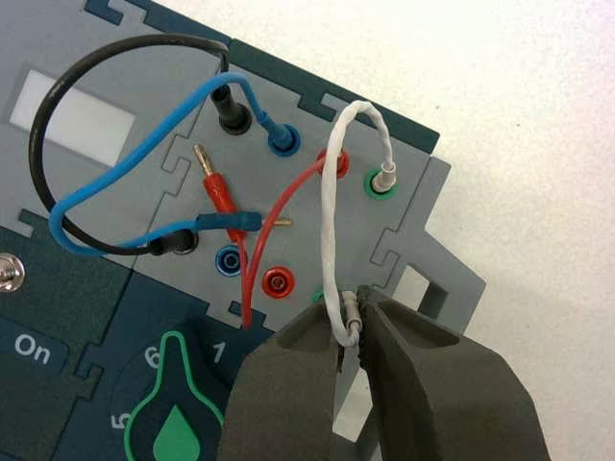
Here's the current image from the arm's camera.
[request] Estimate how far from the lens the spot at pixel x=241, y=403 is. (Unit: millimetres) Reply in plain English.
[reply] From the viewpoint of this photo, the spot at pixel x=241, y=403 is 70 millimetres away.
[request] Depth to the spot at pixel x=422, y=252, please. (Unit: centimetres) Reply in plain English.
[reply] The camera is separated from the spot at pixel x=422, y=252 by 17.7 centimetres.
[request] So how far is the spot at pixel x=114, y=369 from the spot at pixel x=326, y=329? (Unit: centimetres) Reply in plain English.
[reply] Measured in 3D, the distance from the spot at pixel x=114, y=369 to the spot at pixel x=326, y=329 is 12.7 centimetres.
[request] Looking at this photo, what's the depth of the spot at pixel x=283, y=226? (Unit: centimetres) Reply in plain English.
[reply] In this image, the depth of the spot at pixel x=283, y=226 is roughly 17.7 centimetres.
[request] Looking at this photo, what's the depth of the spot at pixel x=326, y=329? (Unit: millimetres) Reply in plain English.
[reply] The spot at pixel x=326, y=329 has a depth from the camera of 99 millimetres.
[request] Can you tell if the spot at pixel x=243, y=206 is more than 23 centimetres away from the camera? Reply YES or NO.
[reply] NO
